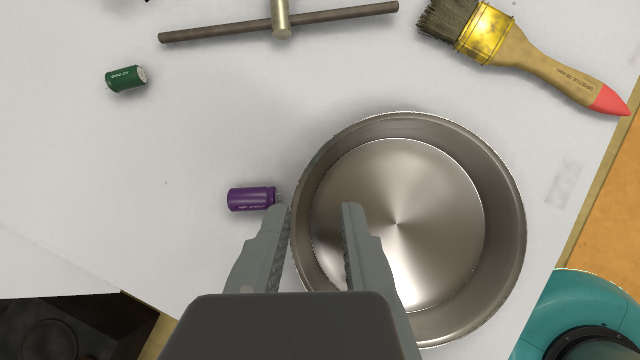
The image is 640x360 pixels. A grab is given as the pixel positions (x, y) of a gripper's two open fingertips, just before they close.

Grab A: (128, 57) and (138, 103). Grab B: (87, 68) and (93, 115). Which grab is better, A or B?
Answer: A

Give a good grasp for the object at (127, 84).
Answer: [[123, 60], [136, 104]]

